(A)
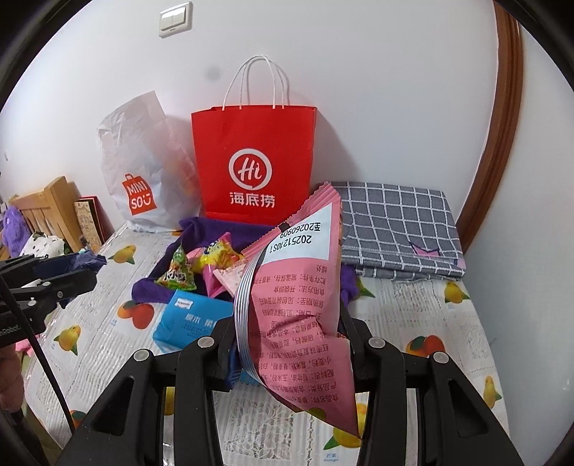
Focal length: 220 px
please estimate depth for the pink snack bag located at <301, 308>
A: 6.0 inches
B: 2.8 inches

B

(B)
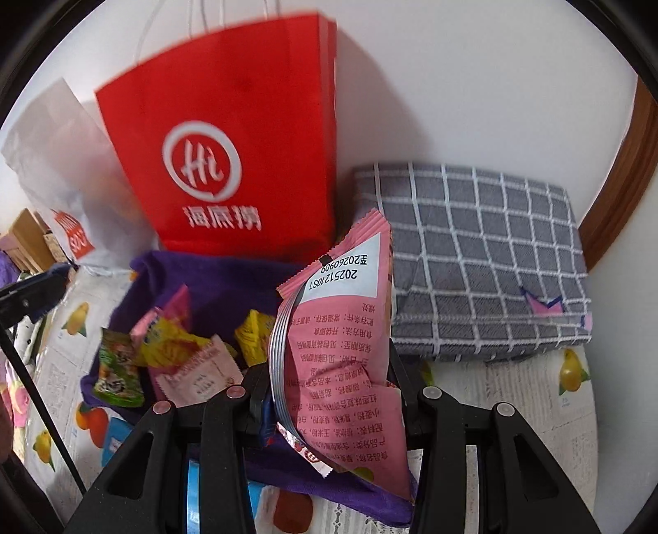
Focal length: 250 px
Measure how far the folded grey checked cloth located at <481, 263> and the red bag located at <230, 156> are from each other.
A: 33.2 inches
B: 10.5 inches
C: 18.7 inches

B

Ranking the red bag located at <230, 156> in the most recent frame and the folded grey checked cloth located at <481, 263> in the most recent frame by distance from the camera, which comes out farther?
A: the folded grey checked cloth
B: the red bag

A

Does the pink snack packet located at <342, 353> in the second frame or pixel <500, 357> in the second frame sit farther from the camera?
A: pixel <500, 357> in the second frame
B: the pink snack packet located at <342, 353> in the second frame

A

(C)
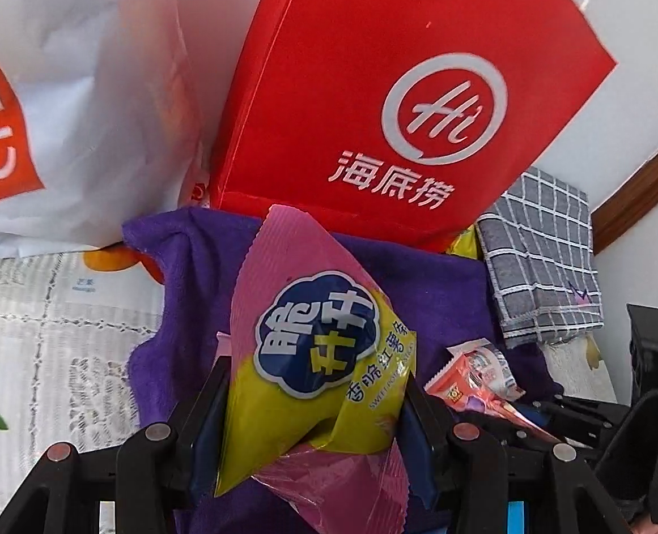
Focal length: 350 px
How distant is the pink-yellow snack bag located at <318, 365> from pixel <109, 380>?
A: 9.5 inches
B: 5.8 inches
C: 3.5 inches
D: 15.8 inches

B

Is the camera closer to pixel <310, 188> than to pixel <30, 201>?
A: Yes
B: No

B

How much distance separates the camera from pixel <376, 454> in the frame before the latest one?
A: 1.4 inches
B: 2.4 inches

B

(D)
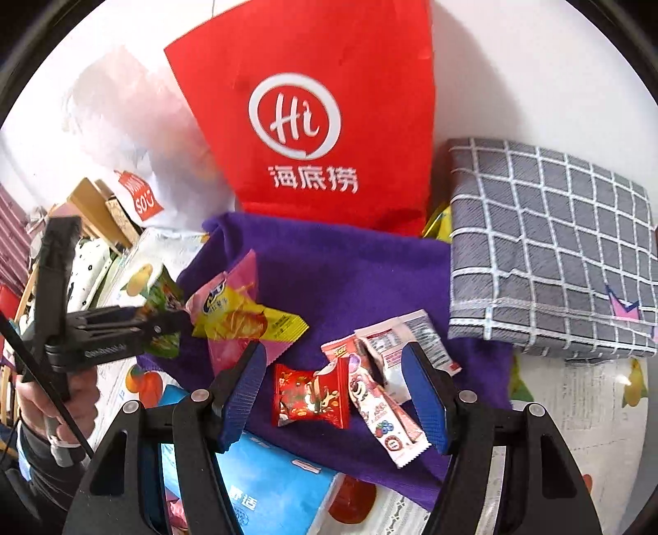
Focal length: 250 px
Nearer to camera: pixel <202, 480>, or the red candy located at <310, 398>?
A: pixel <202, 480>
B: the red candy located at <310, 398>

A

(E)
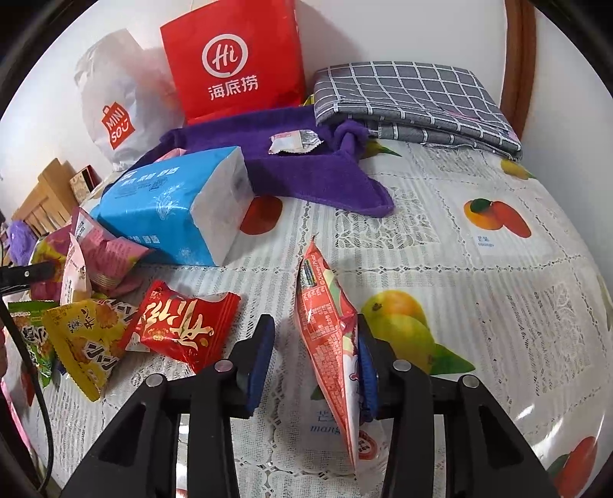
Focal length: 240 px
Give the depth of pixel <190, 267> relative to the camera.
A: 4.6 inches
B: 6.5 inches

B

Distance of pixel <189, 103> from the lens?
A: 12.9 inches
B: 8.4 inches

A

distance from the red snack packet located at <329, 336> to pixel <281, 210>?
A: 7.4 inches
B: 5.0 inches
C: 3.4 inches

B

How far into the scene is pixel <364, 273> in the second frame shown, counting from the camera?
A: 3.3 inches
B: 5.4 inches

A

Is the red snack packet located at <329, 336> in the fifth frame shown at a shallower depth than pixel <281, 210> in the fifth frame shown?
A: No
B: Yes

B

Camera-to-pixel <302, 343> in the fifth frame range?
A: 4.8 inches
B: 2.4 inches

A

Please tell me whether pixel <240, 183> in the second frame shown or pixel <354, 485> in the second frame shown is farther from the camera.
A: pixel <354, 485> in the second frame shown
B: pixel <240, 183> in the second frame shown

B

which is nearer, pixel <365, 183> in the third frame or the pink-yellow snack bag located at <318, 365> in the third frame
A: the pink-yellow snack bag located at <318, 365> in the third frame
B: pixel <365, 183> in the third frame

A

